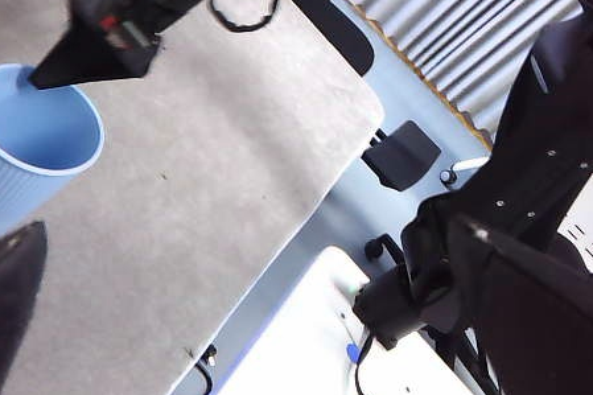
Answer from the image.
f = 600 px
the pale blue ribbed plastic cup at (23, 139) offset left or right of the gripper = 156 millimetres to the left
TCP advance needed to reach the pale blue ribbed plastic cup at (23, 139) = 268 millimetres
